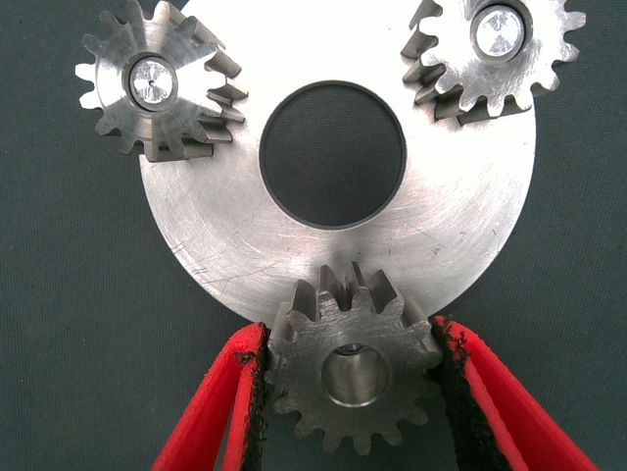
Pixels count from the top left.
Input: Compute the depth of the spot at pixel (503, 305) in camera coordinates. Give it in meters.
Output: 0.145 m
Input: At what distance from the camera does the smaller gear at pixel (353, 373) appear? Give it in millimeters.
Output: 95 mm
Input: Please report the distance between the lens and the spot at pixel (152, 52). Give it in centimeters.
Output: 9.9 cm
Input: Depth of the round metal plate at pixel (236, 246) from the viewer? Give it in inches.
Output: 5.4 in
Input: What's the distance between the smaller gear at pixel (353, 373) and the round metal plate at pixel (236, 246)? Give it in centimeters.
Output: 6.6 cm
